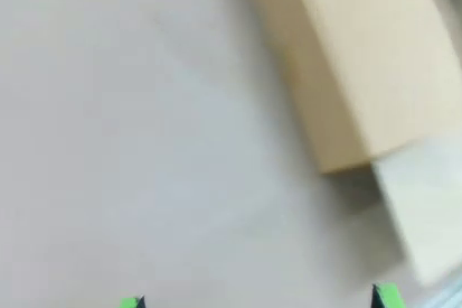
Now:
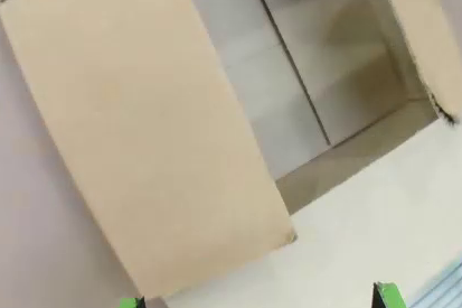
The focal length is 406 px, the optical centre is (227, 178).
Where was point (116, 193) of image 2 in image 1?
[359, 64]
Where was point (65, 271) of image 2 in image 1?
[252, 174]
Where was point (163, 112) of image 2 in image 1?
[394, 16]
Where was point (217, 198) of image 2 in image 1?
[428, 76]
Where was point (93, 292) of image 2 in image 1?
[274, 199]
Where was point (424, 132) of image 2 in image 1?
out of view
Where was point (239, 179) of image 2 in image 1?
[441, 65]
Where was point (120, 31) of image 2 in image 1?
out of view
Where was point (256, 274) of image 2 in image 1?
[435, 162]
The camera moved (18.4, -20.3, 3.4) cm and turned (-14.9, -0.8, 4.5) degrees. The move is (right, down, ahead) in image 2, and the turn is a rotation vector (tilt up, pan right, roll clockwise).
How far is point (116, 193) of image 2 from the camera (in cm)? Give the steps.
Match in image 1: (359, 64)
Lens distortion: too large to triangulate
Estimated depth: about 26.4 cm
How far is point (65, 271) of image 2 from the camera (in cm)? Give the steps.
Match in image 1: (252, 174)
Lens distortion: too large to triangulate
Estimated depth: about 36.6 cm
